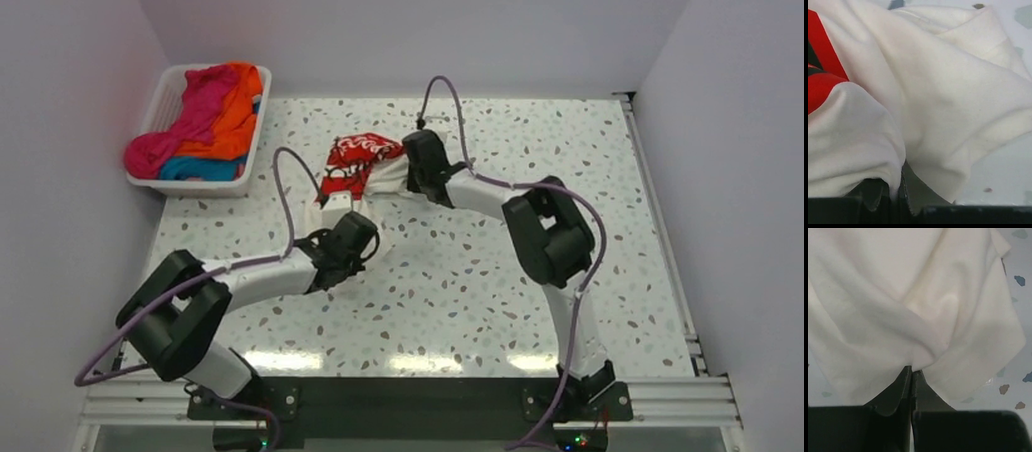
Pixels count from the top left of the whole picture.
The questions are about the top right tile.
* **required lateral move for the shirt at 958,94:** right
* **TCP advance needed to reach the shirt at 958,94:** 2.5 cm
